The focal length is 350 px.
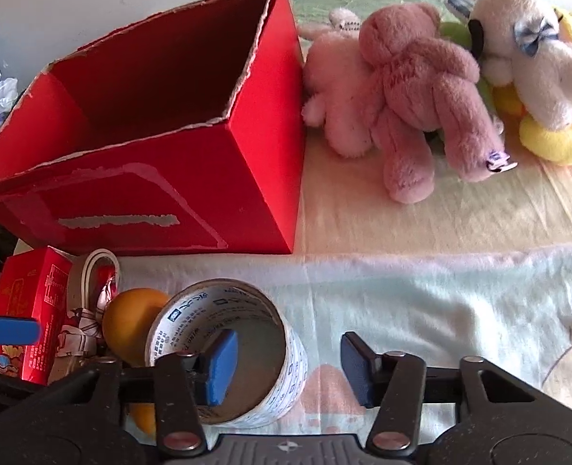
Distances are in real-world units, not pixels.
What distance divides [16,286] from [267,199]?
0.249 m

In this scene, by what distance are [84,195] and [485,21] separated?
1.001 feet

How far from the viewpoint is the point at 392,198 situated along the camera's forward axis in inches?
10.05

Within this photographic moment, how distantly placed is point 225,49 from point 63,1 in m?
0.598

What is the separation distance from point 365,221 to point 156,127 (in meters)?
0.261

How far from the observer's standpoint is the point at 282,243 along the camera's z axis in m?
0.248

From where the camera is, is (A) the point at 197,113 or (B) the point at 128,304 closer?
(B) the point at 128,304

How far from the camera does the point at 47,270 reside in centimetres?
25.8

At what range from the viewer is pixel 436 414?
0.159 m

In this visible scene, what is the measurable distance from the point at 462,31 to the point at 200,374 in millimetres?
286

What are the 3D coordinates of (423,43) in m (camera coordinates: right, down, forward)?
(0.096, -0.134, 0.213)

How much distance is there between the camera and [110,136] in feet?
1.240

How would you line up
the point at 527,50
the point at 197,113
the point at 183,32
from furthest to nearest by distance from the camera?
1. the point at 197,113
2. the point at 183,32
3. the point at 527,50

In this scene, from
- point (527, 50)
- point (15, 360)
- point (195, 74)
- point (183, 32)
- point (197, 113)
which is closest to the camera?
point (527, 50)

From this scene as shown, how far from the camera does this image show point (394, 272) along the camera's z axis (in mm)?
231

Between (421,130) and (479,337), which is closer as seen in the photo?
(479,337)

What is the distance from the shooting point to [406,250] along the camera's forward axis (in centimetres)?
24.2

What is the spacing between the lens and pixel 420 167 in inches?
9.40

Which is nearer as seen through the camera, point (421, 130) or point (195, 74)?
point (421, 130)

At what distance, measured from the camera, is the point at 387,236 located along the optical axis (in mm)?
252

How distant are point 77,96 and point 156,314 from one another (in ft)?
0.916

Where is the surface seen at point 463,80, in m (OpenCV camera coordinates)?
(0.118, -0.103, 0.202)

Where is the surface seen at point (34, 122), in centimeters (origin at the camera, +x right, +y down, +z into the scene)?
(-24.0, -10.8, 26.7)
